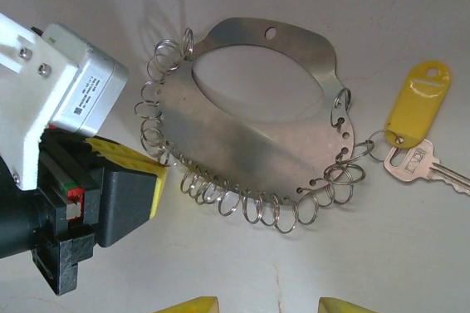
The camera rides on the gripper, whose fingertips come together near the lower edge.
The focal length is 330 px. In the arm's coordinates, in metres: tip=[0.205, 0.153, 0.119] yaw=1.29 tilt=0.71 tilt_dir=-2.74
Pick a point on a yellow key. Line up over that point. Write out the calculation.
Yellow key: pixel (416, 114)
Spot straight below the gripper: (358, 264)
Offset right in the image ≈ 0.033 m
Offset up in the image ≈ 0.083 m
Image right, in the arm's axes = (cos(yaw), sin(yaw)) = (cos(1.29), sin(1.29)) = (0.277, 0.961)
Image up, in the arm's axes = (-sin(yaw), cos(yaw)) = (-0.961, 0.277)
Move = offset right × image right + offset up × image up = 0.033 × (0.277, 0.961) + 0.083 × (-0.961, 0.277) = (-0.071, 0.055) m
Goal = tip + move = (0.205, 0.153) + (-0.071, 0.055) = (0.134, 0.208) m
Distance to move = √((-0.071)² + 0.055²) = 0.090 m
Lined up before moving (within 0.02 m)? 0.090 ≥ 0.02, so no
